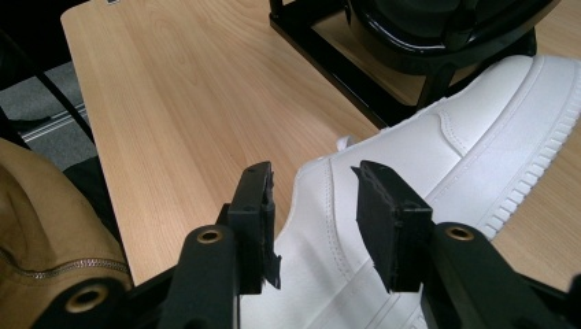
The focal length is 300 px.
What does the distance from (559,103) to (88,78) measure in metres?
0.47

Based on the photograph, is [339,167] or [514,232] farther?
[514,232]

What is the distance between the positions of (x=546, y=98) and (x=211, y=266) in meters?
0.18

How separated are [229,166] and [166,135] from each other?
86 mm

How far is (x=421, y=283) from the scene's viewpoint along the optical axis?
75mm

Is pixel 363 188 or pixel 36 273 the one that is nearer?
pixel 363 188

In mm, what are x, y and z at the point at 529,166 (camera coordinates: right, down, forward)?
(108, 0, 132)

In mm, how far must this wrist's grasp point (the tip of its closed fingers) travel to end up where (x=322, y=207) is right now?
44

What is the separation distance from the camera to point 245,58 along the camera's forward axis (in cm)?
36.2

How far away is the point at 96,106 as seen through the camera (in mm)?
351

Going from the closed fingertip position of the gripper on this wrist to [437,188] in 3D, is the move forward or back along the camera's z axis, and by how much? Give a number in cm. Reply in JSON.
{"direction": "forward", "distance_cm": 2.9}

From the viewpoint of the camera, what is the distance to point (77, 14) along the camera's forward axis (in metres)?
0.48

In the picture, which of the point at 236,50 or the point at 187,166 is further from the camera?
the point at 236,50

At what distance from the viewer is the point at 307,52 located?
340 millimetres

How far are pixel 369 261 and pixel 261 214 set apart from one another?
0.260ft

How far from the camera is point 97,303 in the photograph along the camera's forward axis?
0.176ft

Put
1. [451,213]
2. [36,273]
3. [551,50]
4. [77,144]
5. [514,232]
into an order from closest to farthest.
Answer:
[451,213] → [514,232] → [36,273] → [551,50] → [77,144]

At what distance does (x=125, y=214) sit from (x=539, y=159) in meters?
0.29

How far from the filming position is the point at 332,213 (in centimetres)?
14.9

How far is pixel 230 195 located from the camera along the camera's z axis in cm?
26.2

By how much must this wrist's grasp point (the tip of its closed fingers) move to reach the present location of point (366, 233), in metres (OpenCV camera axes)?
(0.015, 0.013, -0.019)

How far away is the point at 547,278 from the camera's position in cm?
19.7

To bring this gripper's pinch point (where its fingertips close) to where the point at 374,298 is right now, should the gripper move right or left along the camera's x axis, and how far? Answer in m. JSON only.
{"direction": "right", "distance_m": 0.028}

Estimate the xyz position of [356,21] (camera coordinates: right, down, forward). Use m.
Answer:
(0.047, -0.099, 0.203)

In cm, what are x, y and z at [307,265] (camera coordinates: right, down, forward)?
(0.9, 4.7, 14.0)

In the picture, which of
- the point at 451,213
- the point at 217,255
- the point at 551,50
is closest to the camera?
the point at 217,255

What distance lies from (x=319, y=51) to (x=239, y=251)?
0.31 metres
